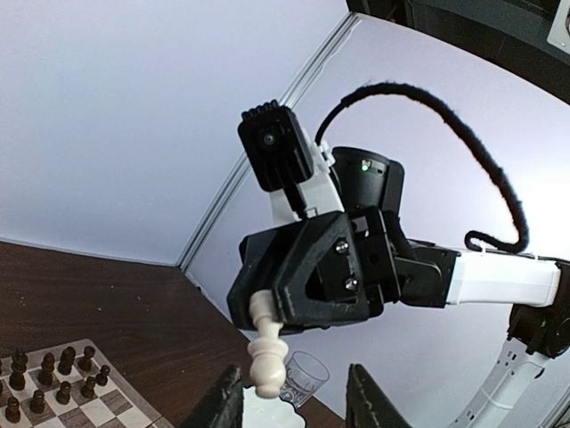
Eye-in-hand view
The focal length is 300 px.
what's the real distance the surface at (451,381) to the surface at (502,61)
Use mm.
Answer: approx. 2586 millimeters
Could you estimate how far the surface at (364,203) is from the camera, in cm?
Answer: approx. 24.8 centimeters
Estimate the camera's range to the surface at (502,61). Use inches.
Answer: approx. 72.9 inches
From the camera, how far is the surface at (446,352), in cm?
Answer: approx. 54.5 centimeters
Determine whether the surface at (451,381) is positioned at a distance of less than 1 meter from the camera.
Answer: yes
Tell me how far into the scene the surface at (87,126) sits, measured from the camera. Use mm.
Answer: approx. 433 millimeters
